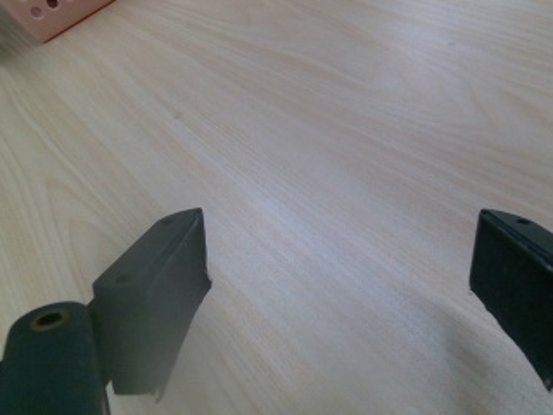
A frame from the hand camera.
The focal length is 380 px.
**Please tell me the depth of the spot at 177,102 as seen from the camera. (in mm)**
238

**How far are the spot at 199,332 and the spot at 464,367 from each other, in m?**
0.095

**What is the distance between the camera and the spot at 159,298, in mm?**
73

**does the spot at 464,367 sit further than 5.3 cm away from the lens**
yes

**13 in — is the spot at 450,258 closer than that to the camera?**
yes

